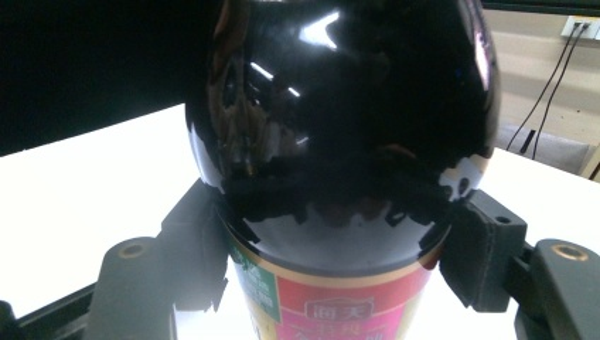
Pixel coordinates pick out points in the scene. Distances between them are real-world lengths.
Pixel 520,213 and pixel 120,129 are 46.0 centimeters apart.
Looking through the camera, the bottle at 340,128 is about 4.8 centimeters away.
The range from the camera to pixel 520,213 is 24.7 centimeters.
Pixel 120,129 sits 41.3 centimeters from the camera.
